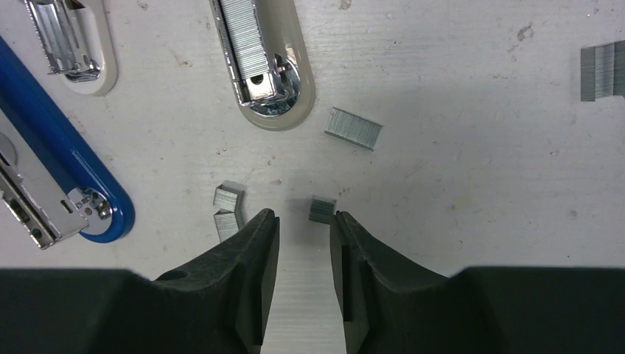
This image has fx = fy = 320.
Operator: Say whether pixel (26, 173) is located less than 70 millimetres from the camera that shot this. Write 1 for yes and 0 for no.
Robot: 0
Operator: From where this photo was taken, how far away is pixel (258, 154) in mm?
Robot: 164
Operator: what's the real distance pixel (258, 101) to pixel (497, 50)
Answer in mm.
Robot: 106
Operator: Next: pixel (45, 240) or pixel (125, 206), which is closer to the camera?
Robot: pixel (45, 240)
Operator: Tell me the distance between pixel (125, 206) and pixel (26, 173). Answer in mm.
Robot: 45
Operator: Is pixel (258, 101) nearer the camera than pixel (602, 225) is? Write 1 for yes and 0 for no.
Robot: 1
Operator: Pixel (497, 50) — depth in mm?
Robot: 138
Operator: What's the as-the-crow-flies distance from pixel (258, 154) to pixel (45, 240) in mm?
Robot: 108
